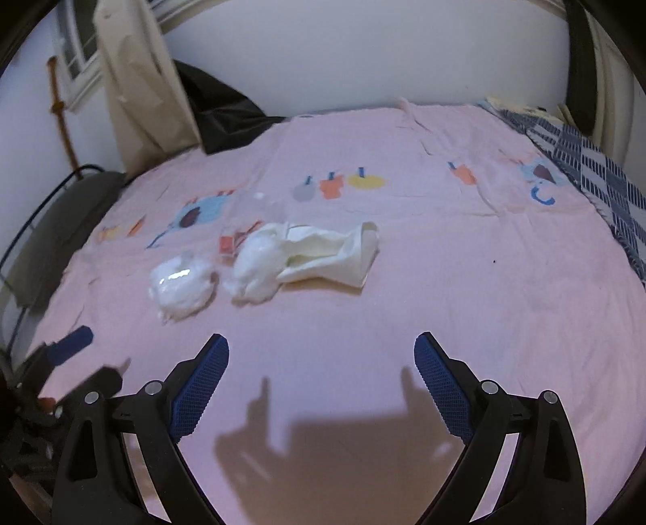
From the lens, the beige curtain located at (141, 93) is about 46.2 cm away.
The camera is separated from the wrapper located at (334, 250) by 19.1 cm.
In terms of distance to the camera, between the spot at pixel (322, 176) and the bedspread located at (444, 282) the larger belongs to the spot at pixel (322, 176).
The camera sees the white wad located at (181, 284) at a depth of 20.4 cm.
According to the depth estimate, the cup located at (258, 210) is 23.5 cm from the camera.
